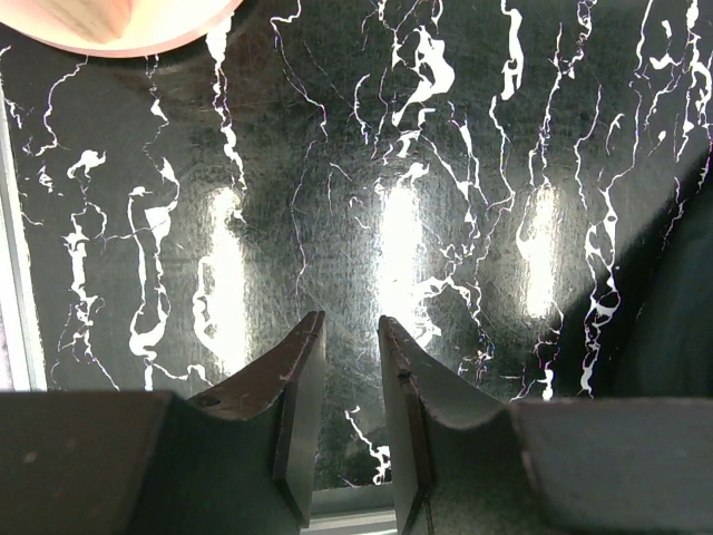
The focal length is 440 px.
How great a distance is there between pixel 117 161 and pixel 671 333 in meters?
0.40

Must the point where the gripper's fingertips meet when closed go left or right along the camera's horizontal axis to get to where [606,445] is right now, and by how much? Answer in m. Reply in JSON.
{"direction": "right", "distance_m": 0.020}

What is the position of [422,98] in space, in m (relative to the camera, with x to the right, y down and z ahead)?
(0.040, -0.106, 0.266)

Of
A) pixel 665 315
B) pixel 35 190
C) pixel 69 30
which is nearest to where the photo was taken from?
pixel 69 30

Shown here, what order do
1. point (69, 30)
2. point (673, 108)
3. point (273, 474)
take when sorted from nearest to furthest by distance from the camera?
point (273, 474), point (69, 30), point (673, 108)

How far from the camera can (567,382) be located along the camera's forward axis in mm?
332

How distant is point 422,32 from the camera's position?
0.845 feet

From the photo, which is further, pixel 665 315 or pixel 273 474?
pixel 665 315

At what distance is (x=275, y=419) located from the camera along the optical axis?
67 mm

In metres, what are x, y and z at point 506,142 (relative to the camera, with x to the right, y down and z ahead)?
(0.097, -0.084, 0.282)

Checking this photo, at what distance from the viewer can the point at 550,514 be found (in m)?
0.03

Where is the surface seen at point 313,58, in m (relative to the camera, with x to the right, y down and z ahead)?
(-0.026, -0.123, 0.250)

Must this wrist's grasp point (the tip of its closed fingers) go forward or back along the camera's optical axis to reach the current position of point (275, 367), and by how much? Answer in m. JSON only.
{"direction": "back", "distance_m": 0.053}

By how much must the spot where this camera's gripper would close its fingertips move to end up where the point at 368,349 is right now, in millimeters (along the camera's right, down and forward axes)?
(9, 34, 147)

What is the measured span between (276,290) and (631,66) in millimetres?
277

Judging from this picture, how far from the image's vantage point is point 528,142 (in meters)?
0.28

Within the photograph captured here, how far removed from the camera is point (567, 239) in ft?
1.00

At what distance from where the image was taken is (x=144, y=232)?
0.25 m

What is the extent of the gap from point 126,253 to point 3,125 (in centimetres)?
8.9

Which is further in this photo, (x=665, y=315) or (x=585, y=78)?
(x=665, y=315)

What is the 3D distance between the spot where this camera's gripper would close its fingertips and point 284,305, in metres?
0.14

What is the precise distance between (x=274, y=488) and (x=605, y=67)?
32.6 cm

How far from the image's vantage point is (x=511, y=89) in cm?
27.5

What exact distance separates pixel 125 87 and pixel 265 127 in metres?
0.08

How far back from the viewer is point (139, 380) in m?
0.27

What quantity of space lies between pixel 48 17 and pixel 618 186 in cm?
34.6

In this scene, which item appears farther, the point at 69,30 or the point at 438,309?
the point at 438,309
